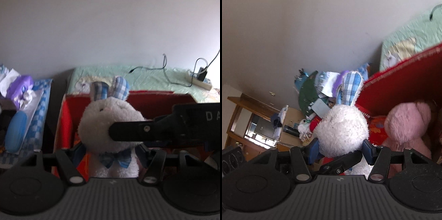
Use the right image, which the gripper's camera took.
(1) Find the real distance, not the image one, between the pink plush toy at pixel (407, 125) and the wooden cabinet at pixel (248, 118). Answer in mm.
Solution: ~4388 mm
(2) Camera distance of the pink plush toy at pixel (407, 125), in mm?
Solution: ~132 mm
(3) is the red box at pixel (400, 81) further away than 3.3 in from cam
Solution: Yep
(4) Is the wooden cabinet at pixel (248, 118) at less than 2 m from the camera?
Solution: Nope
